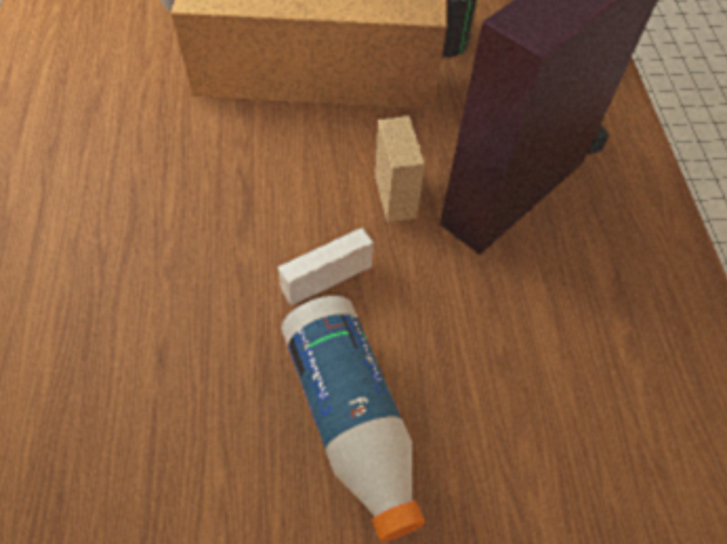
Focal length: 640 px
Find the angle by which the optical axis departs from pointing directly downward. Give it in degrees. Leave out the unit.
34
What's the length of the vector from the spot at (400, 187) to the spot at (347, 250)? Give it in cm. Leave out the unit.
6.9
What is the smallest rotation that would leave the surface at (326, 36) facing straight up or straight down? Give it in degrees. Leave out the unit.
90
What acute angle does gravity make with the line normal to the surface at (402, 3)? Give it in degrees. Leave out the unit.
0
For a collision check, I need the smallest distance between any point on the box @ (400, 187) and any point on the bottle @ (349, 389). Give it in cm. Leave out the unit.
10.3
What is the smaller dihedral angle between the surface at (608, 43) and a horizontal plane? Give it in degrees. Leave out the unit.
90
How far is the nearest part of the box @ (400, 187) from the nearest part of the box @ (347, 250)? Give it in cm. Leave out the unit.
3.8
